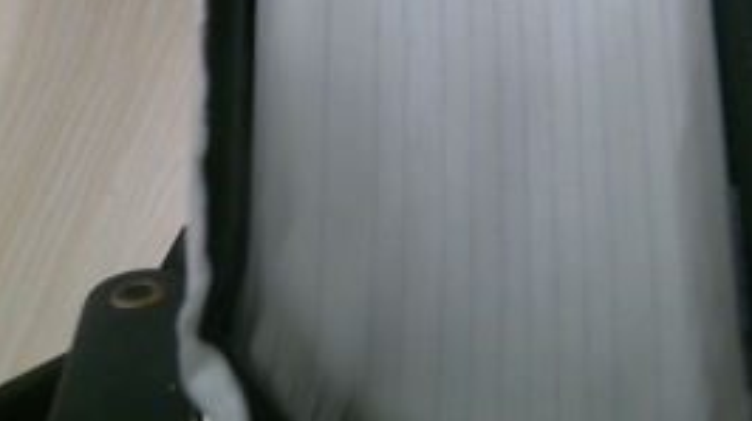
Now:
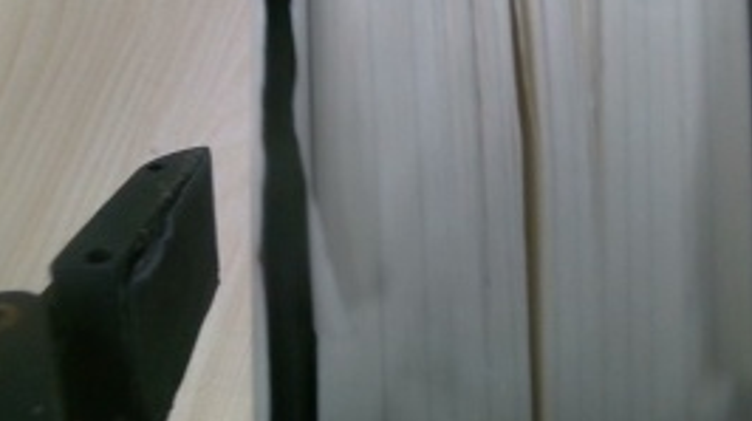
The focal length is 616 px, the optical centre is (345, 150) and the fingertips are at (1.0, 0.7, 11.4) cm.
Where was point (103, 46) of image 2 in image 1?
[62, 90]
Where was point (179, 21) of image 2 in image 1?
[138, 62]
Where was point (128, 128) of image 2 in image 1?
[87, 170]
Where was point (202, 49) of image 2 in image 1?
[161, 88]
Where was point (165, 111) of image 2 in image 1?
[124, 152]
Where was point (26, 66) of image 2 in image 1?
out of view
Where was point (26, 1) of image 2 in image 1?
out of view
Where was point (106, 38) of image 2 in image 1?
[65, 82]
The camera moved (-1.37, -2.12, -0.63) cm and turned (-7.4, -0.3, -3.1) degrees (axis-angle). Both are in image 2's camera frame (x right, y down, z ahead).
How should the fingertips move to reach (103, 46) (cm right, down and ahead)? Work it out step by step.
Match in image 1: (62, 90)
Lens distortion: small
Corrected for the turn = (62, 90) rotated by (7.4, 0.3, 3.1) degrees = (65, -7)
Disparity in y = -7 - 46 = -53 px
Pixels from centre = -7 - 150 = -157 px
Depth = (focal length * move down - pixels from centre * move ahead) / disparity = (616 * (-2.12) - (-157) * (-0.63)) / (-53) = (-1305.92 - 98.91) / (-53) = -1404.83 / (-53) = 26.5 cm
Right of the camera = (x - centre x) * depth / focal length = (103 - 345) * 26.5 / 616 = -10.4 cm
Down from the camera = (y - centre y) * depth / focal length = (46 - 150) * 26.5 / 616 = -4.5 cm
Offset = (right, down, depth) - fingertips = (-10.4, -4.5, 26.5) - (1.0, 0.7, 11.4) = (-11.4, -5.2, 15.1) cm
Is that point where the fingertips would close? no
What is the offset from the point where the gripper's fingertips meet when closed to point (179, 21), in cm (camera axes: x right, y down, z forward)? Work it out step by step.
Match in image 1: (138, 62)
Lens distortion: small
Corrected for the turn = (138, 62) rotated by (7.4, 0.3, 3.1) degrees = (143, -32)
Disparity in y = -32 - 21 = -53 px
Pixels from centre = -32 - 150 = -182 px
Depth = (focal length * move down - pixels from centre * move ahead) / disparity = (616 * (-2.12) - (-182) * (-0.63)) / (-53) = (-1305.92 - 114.66) / (-53) = -1420.58 / (-53) = 26.8 cm
Right of the camera = (x - centre x) * depth / focal length = (179 - 345) * 26.8 / 616 = -7.2 cm
Down from the camera = (y - centre y) * depth / focal length = (21 - 150) * 26.8 / 616 = -5.6 cm
Offset = (right, down, depth) - fingertips = (-7.2, -5.6, 26.8) - (1.0, 0.7, 11.4) = (-8.2, -6.3, 15.4) cm
Is that point where the fingertips would close? no
